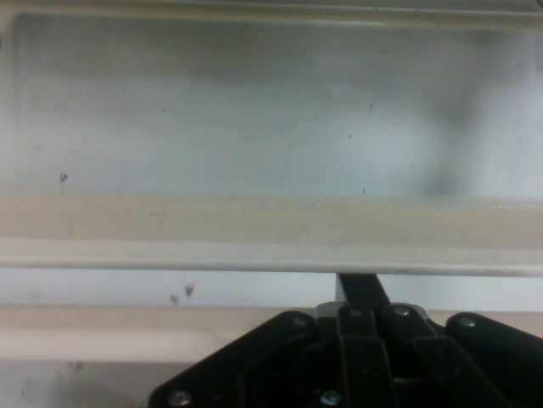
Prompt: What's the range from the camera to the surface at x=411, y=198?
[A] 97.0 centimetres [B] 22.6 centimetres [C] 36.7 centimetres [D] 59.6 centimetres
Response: [C] 36.7 centimetres

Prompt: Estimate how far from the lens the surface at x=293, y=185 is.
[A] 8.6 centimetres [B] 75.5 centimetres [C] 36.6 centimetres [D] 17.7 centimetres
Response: [C] 36.6 centimetres

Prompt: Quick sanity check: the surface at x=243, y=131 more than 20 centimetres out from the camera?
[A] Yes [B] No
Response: [A] Yes

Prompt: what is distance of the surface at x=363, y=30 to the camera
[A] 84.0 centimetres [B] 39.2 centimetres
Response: [B] 39.2 centimetres

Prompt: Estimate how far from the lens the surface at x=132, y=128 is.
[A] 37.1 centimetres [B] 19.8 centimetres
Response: [A] 37.1 centimetres

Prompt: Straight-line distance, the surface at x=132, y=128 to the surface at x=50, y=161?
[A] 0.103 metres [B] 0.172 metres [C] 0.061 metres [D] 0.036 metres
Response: [C] 0.061 metres

